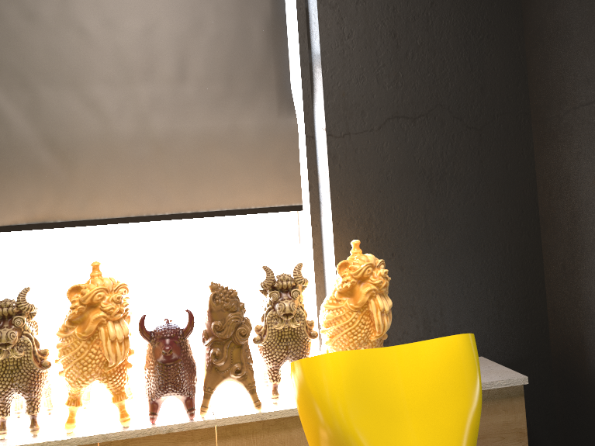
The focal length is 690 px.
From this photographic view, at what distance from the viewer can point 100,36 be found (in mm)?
3239

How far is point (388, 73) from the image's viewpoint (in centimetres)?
336

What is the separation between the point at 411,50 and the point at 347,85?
15.2 inches

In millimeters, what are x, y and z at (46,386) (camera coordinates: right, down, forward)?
(-1046, 677, 2897)

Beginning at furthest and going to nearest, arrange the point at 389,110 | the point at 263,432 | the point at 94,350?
the point at 389,110
the point at 263,432
the point at 94,350

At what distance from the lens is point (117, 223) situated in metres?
3.29

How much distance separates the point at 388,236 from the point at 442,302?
0.43 meters

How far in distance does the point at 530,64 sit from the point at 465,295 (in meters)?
1.23

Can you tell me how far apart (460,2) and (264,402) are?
217 centimetres

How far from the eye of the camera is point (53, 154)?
3.19m

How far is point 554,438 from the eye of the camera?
11.9ft

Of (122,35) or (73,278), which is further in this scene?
(73,278)

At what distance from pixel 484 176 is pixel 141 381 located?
1.96 metres

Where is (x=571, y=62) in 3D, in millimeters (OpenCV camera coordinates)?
(1281, -752, 3197)

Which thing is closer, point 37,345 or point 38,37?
point 37,345

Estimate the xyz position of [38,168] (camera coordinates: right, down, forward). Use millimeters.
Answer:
(-1217, -254, 3177)

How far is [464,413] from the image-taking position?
2287 mm

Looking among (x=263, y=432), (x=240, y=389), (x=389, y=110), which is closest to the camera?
(x=263, y=432)

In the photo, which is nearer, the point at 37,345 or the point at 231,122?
the point at 37,345

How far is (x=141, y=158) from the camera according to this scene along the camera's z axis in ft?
10.8

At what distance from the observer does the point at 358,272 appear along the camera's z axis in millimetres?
2832

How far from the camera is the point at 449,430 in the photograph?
2.27 metres

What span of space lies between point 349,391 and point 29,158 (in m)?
1.90
